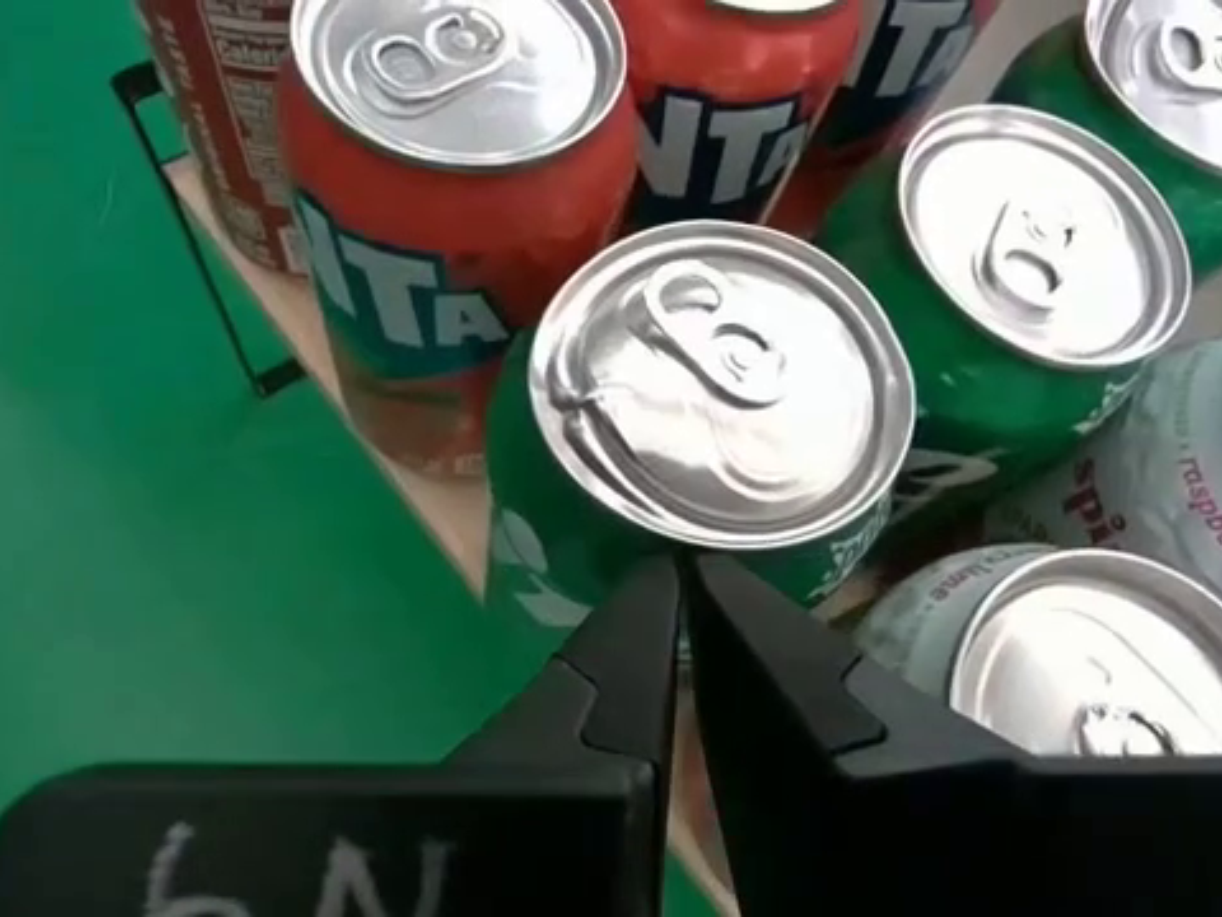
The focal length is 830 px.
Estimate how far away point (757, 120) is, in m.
0.165
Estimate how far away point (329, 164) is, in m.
0.129
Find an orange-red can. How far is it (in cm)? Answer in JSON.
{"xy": [456, 123], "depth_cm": 12.6}
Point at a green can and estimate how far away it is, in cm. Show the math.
Location: (1006, 238)
Edges: (894, 165), (1073, 443)
Size in the image = sqrt((1073 - 894)**2 + (443 - 165)**2) = 331 px
Actual size ~ 5.6 cm
Distance from the camera = focal length * actual size / size in the image = 830 * 5.6 / 331 = 14.0 cm
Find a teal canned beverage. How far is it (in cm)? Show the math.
Location: (701, 416)
Edges: (490, 431), (910, 431)
Size in the image = 910 - 490 = 420 px
Actual size ~ 6.0 cm
Distance from the camera = focal length * actual size / size in the image = 830 * 6.0 / 420 = 11.9 cm
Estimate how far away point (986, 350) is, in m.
0.129
